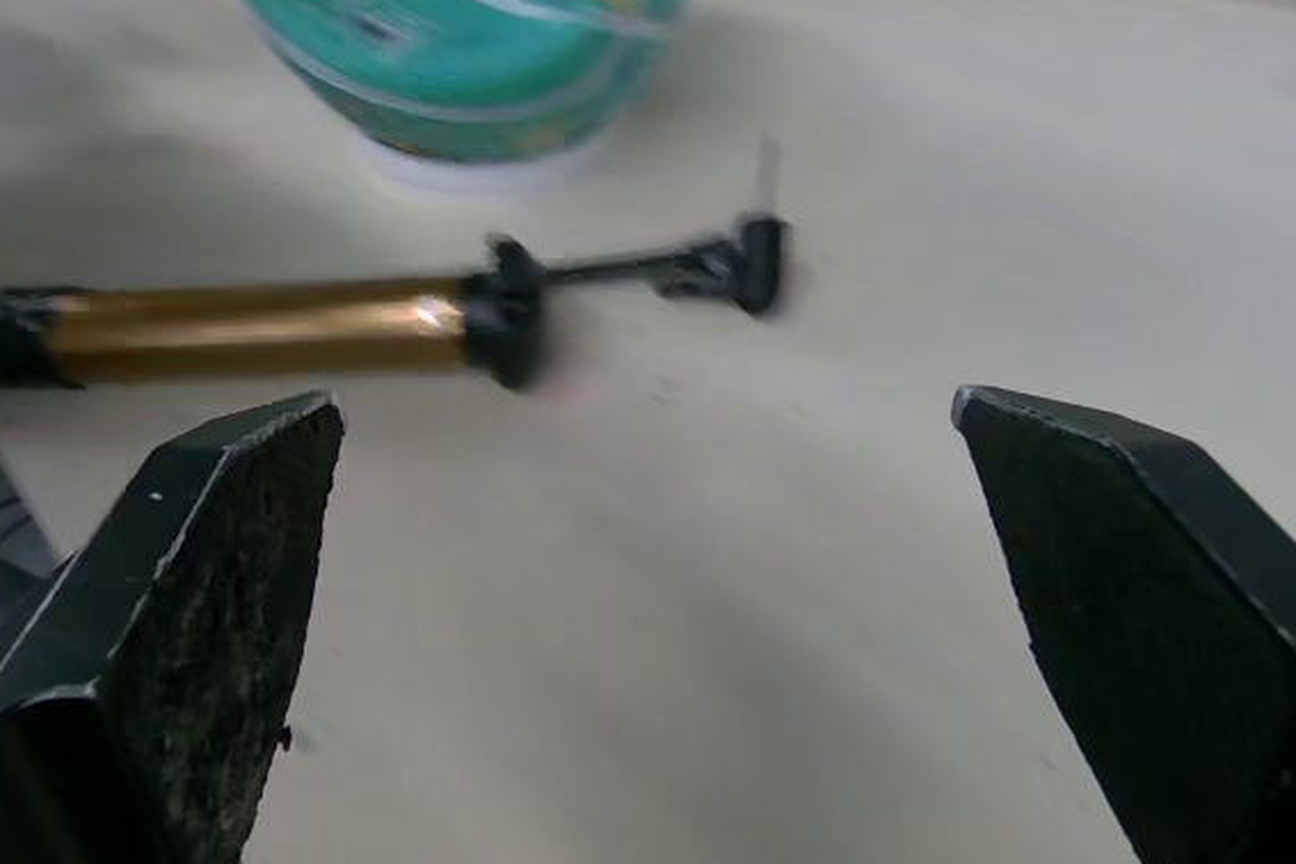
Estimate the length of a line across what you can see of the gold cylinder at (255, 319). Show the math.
Real span ≈ 2.7 cm
Opposite edges: (254, 288), (257, 373)
Apparent span = sqrt((257 - 254)^2 + (373 - 288)^2) = 85 px
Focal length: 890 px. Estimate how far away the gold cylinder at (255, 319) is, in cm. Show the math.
Distance = focal length * real span / apparent span = 890 * 2.7 / 85 = 28.3 cm
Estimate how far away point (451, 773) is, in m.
0.191
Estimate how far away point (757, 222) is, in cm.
29.3
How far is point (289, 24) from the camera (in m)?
0.327
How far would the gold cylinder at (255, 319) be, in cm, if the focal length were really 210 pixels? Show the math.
Distance = focal length * real span / apparent span = 210 * 2.7 / 85 = 6.7 cm
